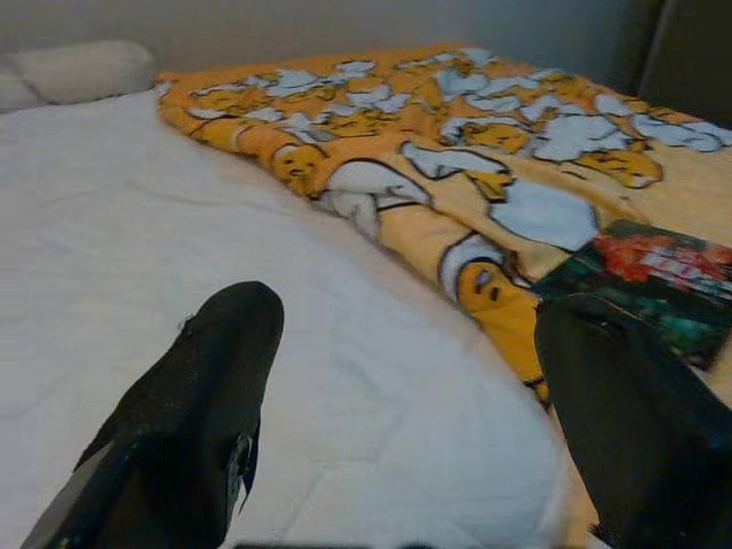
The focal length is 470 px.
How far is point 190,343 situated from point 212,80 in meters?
1.135

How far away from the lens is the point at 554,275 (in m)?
0.408

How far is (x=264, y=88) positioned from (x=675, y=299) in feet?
2.928

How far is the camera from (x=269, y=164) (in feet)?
2.104

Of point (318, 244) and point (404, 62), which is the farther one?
point (404, 62)

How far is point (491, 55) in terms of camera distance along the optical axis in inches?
45.19

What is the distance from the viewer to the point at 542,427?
0.333m

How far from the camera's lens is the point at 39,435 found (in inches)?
13.30

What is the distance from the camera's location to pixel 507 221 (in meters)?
0.457

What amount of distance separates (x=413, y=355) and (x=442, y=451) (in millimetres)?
84

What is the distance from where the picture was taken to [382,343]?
0.396m

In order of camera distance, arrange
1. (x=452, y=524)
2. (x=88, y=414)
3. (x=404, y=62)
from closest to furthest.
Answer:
(x=452, y=524), (x=88, y=414), (x=404, y=62)

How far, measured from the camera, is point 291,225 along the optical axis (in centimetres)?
55.6

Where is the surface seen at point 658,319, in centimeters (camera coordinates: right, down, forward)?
(22.1, 2.9, 35.7)

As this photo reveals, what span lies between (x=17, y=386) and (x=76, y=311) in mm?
89

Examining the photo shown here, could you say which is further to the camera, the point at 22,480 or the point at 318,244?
the point at 318,244

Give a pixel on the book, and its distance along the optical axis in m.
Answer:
(653, 286), 0.392 m

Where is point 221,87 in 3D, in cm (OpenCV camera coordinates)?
(-32.3, -42.4, 101.1)
